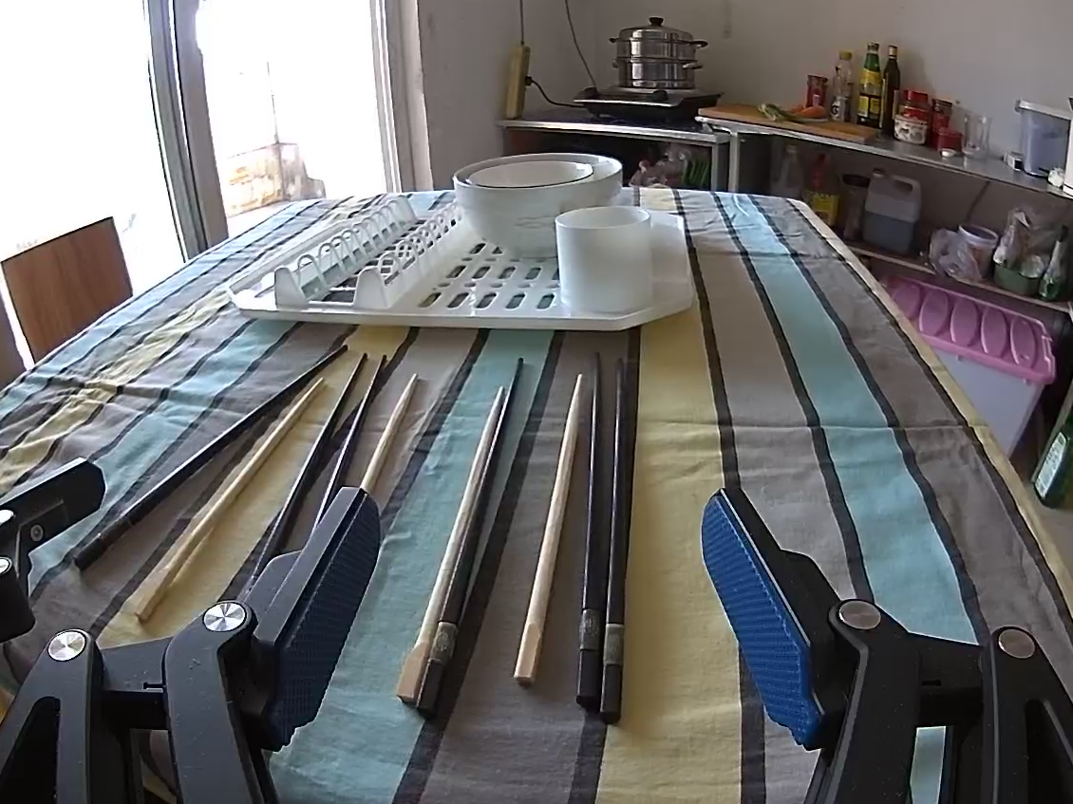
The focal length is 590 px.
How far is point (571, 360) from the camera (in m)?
0.373
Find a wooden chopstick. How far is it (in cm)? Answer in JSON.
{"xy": [532, 632], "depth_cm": 19.4}
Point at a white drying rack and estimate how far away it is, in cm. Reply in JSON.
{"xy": [379, 246], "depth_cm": 58.0}
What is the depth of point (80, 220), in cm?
101.7
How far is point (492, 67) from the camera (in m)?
1.631
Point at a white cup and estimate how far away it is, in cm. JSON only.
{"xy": [600, 242], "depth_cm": 38.1}
